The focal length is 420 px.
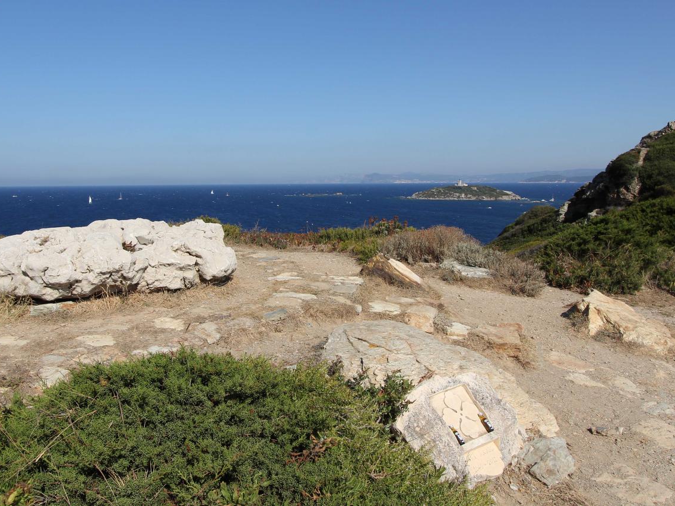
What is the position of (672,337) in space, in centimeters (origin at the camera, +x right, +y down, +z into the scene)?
(488, 123, 628)

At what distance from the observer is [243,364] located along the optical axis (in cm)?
336

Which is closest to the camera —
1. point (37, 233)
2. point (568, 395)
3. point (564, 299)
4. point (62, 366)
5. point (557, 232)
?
point (62, 366)

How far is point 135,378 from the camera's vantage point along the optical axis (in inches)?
117

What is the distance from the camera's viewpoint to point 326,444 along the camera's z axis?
2.84 meters

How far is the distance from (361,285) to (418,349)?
3.11 m

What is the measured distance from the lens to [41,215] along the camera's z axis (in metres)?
55.9

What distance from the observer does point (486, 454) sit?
11.6 ft

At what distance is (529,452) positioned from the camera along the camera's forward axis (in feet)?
12.4

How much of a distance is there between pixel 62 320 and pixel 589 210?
25.9 m

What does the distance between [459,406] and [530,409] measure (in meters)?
0.94

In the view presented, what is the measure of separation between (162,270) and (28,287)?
1.69m

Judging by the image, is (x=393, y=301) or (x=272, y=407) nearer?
(x=272, y=407)

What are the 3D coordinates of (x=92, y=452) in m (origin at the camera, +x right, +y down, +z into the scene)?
(-1.46, 1.19, 2.45)

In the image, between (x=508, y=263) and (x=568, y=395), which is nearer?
(x=568, y=395)

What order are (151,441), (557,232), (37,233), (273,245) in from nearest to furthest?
1. (151,441)
2. (37,233)
3. (273,245)
4. (557,232)

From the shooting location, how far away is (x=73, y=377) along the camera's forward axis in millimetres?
3076

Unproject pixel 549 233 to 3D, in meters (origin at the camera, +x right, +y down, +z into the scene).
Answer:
(12.32, -1.14, 24.84)

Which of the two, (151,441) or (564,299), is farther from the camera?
(564,299)

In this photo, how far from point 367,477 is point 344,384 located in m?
1.02

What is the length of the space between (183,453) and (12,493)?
855 millimetres

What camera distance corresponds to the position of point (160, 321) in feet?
17.4

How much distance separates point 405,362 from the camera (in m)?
4.19
